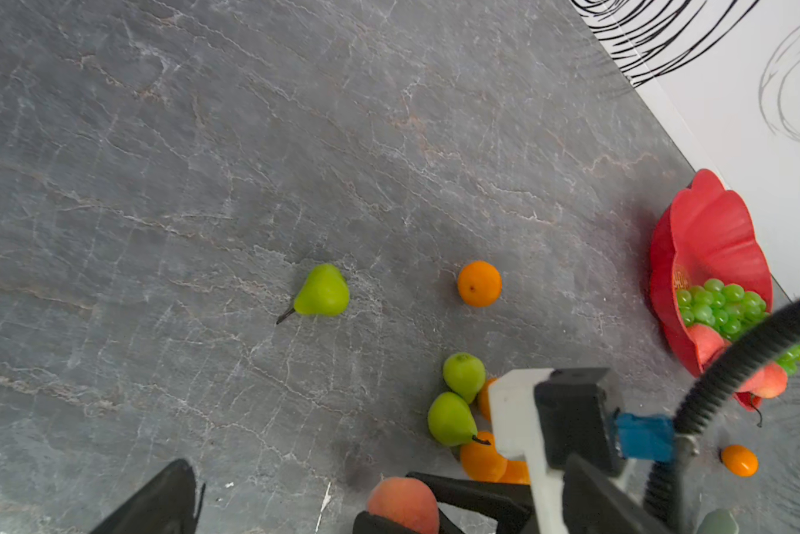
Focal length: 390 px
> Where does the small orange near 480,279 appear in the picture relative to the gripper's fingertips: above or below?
Above.
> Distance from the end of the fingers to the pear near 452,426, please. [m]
Approximately 0.19 meters.
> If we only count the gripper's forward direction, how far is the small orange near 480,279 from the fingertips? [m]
Approximately 0.19 meters.
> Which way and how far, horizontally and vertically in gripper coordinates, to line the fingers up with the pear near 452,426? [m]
0.05 meters right, 0.13 meters down.
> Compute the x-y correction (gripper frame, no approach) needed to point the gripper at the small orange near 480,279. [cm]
8 centimeters right, 6 centimeters down.
